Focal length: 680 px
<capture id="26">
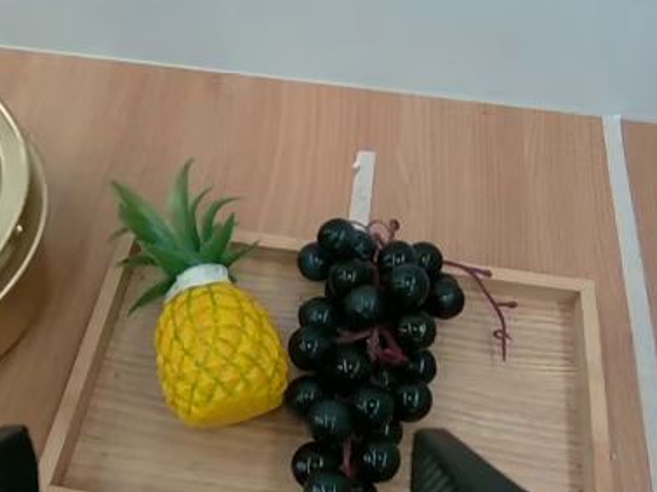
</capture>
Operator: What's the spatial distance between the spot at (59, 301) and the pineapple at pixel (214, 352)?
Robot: 132 millimeters
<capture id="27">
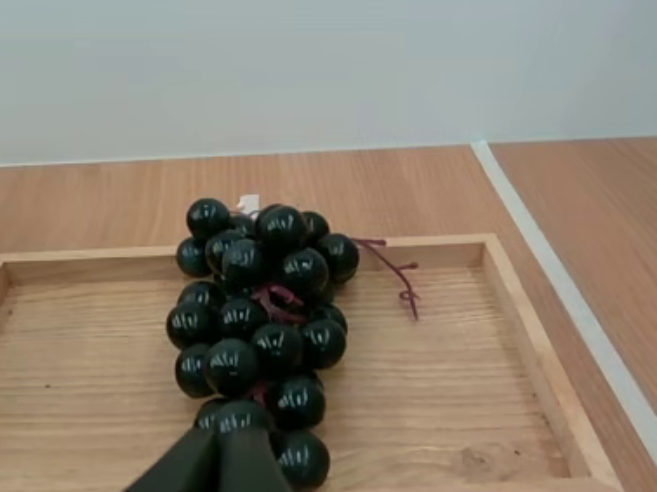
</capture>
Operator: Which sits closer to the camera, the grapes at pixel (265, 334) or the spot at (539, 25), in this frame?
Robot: the grapes at pixel (265, 334)
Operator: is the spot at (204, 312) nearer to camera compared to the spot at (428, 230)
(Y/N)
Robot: Y
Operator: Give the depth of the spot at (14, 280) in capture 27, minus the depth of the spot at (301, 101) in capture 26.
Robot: -126 millimeters
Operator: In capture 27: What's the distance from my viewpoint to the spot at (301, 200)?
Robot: 428 millimeters
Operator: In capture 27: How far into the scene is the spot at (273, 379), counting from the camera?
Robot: 248 millimeters
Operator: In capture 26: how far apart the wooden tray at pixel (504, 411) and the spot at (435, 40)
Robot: 234 millimeters
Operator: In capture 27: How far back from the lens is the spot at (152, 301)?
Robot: 330 millimeters
